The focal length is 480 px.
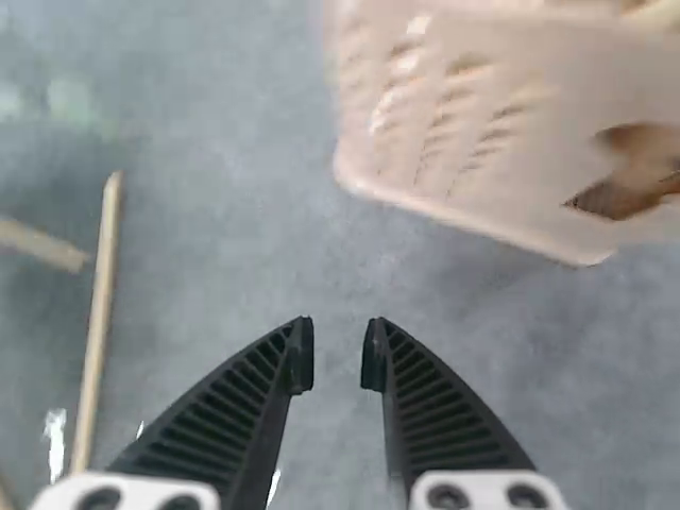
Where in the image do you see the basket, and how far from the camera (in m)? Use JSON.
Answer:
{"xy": [499, 139], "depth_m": 0.143}

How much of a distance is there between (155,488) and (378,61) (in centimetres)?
10.8

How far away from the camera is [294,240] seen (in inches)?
9.38

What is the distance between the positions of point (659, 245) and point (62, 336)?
0.293 m

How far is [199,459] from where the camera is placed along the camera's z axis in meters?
0.082

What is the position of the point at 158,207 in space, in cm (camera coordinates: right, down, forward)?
(-9.7, -2.4, 24.3)

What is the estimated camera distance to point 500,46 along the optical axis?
3.99 inches

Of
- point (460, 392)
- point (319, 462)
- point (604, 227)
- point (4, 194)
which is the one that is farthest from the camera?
point (4, 194)

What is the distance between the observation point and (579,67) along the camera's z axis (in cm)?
9.9

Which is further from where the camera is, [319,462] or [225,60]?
[225,60]

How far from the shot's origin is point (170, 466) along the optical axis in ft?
0.263

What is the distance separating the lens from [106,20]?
0.865 feet

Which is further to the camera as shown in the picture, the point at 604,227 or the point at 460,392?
the point at 604,227

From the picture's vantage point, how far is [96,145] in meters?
0.250

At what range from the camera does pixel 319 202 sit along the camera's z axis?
0.793ft

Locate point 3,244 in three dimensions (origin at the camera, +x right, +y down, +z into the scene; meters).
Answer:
(-0.174, -0.005, 0.240)

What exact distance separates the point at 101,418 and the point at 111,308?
51 mm

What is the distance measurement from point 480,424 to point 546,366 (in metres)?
0.151
